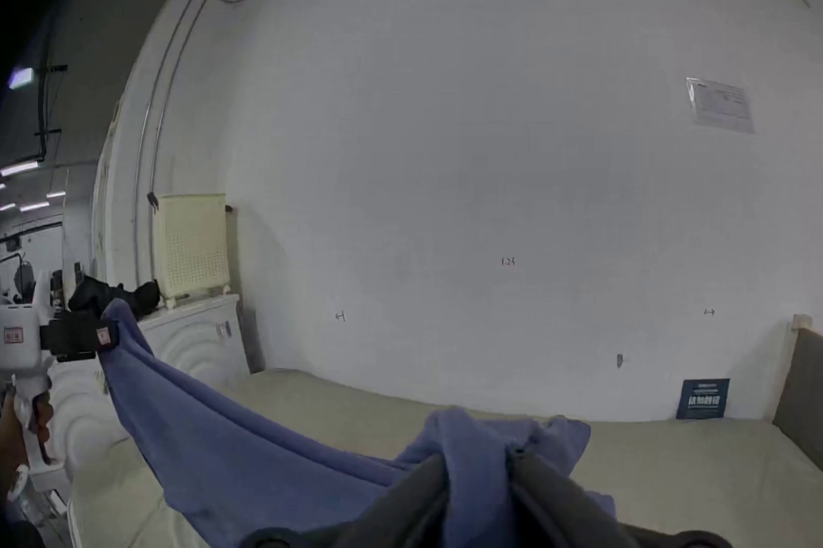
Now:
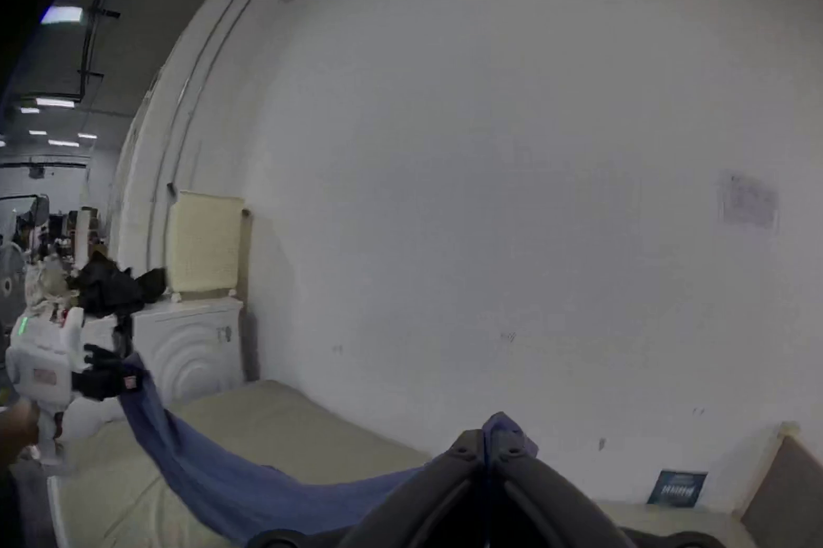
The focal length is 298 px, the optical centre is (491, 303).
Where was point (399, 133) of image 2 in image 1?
[372, 95]
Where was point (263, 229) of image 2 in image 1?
[249, 221]
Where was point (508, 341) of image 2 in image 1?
[509, 268]
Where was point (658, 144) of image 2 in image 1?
[623, 65]
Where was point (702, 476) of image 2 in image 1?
[726, 382]
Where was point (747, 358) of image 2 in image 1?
[746, 255]
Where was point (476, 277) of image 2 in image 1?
[468, 211]
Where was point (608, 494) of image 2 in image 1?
[637, 416]
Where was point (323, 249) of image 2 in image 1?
[312, 221]
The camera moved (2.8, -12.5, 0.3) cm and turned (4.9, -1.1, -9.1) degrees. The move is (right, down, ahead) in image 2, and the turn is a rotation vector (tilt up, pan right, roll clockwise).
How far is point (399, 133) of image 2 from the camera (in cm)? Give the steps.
Same point in image 1: (372, 95)
Lens distortion: too large to triangulate
Estimated depth ~ 89.1 cm
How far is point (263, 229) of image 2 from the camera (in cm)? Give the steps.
Same point in image 1: (249, 221)
Lens distortion: too large to triangulate
Estimated depth ~ 113.7 cm
